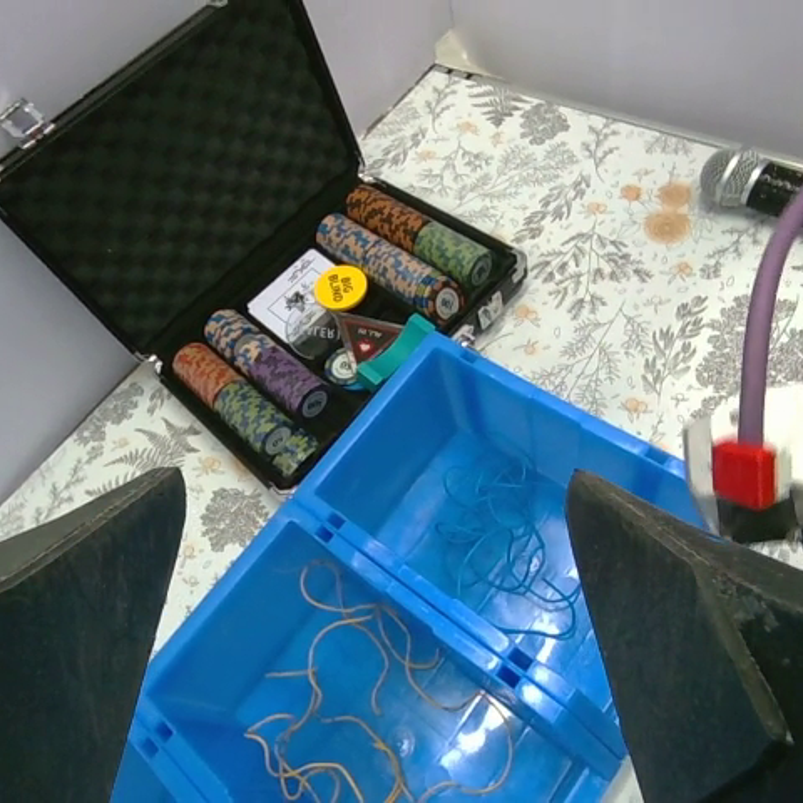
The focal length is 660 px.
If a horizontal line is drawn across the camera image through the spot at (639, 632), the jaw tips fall above it.
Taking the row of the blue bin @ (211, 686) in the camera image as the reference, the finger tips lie above it.
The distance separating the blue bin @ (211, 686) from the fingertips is 34.7 centimetres.
